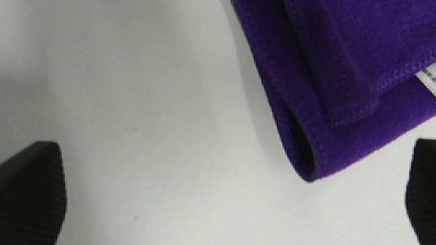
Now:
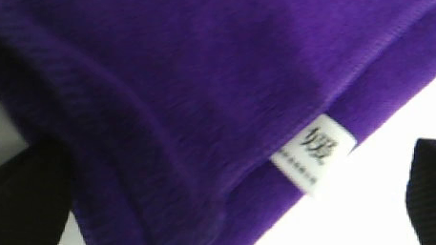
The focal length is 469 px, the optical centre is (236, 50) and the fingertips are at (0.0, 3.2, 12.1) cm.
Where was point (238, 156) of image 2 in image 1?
[391, 67]
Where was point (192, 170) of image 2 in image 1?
[357, 66]
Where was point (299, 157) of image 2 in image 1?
out of view
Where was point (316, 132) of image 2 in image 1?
out of view
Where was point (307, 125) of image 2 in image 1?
out of view
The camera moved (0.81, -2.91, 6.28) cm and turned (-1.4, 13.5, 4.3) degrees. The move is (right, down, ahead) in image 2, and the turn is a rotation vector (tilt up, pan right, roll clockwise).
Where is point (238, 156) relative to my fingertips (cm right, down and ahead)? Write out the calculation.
Same point in image 1: (391, 67)
Lens distortion: small
Without the rotation = (391, 67) rotated by (1.4, -13.5, -4.3) degrees = (276, 48)
Shift in y = 48 - 156 = -108 px
Pixels from centre = 48 - 50 = -2 px
Depth = (focal length * move down - pixels from centre * move ahead) / shift = (469 * (-2.91) - (-2) * 6.28) / (-108) = (-1364.79 - (-12.56)) / (-108) = -1352.23 / (-108) = 12.5 cm
Right of the camera = (x - centre x) * depth / focal length = (238 - 236) * 12.5 / 469 = 0.1 cm
Down from the camera = (y - centre y) * depth / focal length = (156 - 50) * 12.5 / 469 = 2.8 cm
From the fingertips = (right, down, depth) - fingertips = (0.1, 2.8, 12.5) - (0.0, 3.2, 12.1) = (0.1, -0.4, 0.4) cm
Is that point where the fingertips would close? maybe
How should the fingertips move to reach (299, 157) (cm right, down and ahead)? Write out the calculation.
Same point in image 1: out of view, so can't triangulate
Depth: about 14.6 cm
Right of the camera = (x - centre x) * depth / focal length = (299 - 236) * 14.6 / 469 = 2.0 cm
Down from the camera = (y - centre y) * depth / focal length = (157 - 50) * 14.6 / 469 = 3.3 cm
From the fingertips = (right, down, depth) - fingertips = (2.0, 3.3, 14.6) - (0.0, 3.2, 12.1) = (2.0, 0.1, 2.5) cm
Is that point where the fingertips would close? no
